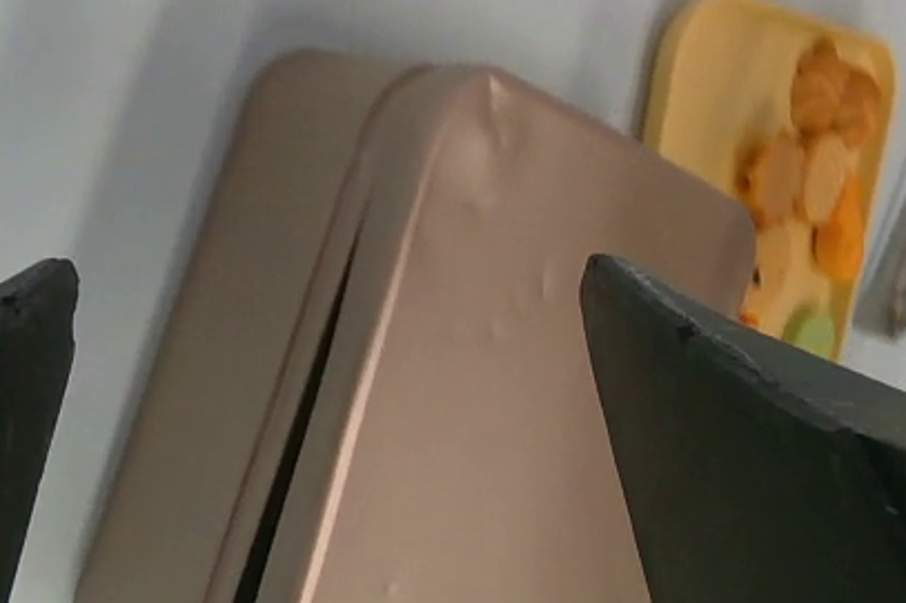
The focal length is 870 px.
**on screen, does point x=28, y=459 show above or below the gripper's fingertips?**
below

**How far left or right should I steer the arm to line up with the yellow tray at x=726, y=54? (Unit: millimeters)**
171 millimeters to the right

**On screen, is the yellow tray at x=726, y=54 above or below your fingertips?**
above

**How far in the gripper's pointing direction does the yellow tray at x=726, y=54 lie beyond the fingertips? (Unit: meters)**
0.195 meters

